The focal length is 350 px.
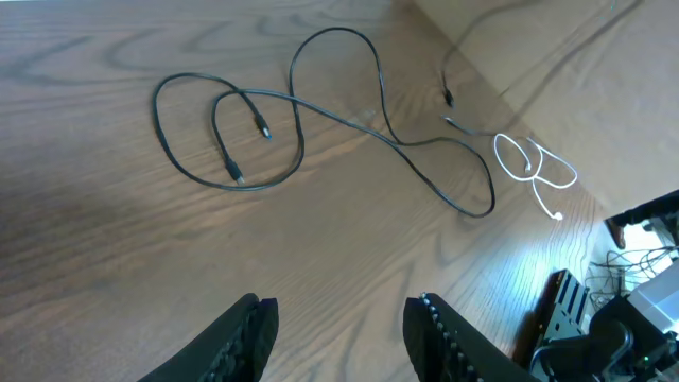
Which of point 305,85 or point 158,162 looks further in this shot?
point 305,85

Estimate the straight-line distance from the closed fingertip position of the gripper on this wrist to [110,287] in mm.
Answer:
296

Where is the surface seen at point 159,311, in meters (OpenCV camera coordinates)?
(-0.166, 0.109, 0.311)

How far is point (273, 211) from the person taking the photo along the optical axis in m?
0.417

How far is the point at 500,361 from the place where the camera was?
61mm

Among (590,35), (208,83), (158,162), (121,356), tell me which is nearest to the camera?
(121,356)

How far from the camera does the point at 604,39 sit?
2.363 feet

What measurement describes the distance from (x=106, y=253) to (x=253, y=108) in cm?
25.5

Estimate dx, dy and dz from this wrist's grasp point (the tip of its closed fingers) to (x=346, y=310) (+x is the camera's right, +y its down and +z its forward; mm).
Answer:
(6, 104, 303)

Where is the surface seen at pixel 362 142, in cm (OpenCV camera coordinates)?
(3.2, -7.8, 55.3)

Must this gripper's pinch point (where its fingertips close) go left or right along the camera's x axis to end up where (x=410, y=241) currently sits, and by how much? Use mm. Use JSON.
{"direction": "right", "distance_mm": 99}

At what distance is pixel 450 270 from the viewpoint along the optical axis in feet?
1.663

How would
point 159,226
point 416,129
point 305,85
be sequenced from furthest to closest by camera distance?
point 416,129
point 305,85
point 159,226

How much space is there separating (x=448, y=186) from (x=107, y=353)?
518 mm

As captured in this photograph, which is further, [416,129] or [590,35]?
[590,35]

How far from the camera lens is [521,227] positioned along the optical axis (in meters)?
0.647

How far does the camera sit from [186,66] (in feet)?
1.518

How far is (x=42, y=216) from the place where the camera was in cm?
30.4

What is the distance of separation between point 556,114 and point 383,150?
54.3cm

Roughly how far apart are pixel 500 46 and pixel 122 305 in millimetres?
930

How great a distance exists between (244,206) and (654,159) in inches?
34.53

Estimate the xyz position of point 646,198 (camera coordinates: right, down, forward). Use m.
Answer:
(0.706, 0.018, 0.790)

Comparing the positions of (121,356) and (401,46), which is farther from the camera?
(401,46)

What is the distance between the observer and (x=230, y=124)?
0.450 m

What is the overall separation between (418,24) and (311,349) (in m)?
0.816

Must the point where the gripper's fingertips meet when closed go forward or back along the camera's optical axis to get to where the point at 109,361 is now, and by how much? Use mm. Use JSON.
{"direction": "forward", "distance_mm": 183}

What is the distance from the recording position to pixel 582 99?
78.8cm
